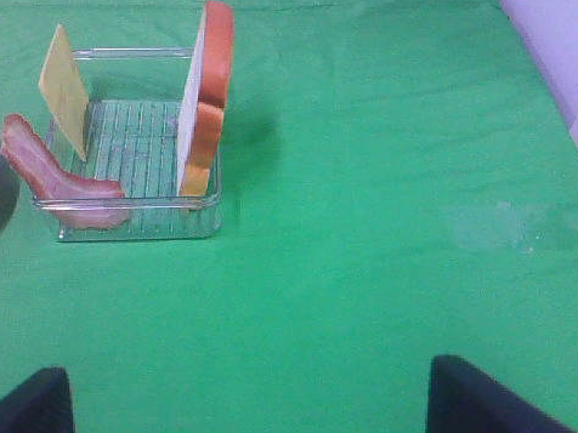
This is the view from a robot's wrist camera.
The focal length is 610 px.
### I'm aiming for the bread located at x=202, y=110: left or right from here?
left

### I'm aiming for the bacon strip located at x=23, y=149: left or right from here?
left

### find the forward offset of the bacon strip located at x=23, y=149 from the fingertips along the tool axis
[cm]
roughly 31.7cm

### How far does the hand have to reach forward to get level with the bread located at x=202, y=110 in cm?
roughly 31.7cm

